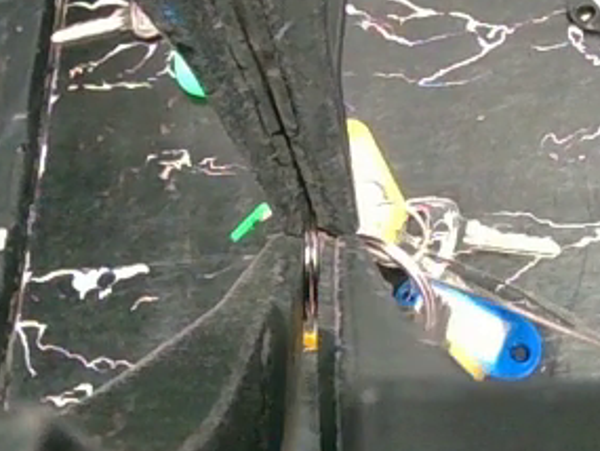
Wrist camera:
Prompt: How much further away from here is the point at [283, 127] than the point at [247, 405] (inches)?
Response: 2.2

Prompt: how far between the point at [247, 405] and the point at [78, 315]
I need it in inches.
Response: 9.7

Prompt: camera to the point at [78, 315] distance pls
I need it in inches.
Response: 12.4

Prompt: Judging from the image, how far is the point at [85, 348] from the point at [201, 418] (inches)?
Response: 9.6

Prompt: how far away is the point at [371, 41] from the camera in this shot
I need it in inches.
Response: 13.5

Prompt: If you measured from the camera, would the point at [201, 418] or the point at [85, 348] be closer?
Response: point at [201, 418]

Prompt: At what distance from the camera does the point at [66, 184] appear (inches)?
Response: 13.4

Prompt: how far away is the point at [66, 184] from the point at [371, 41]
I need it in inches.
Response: 4.9

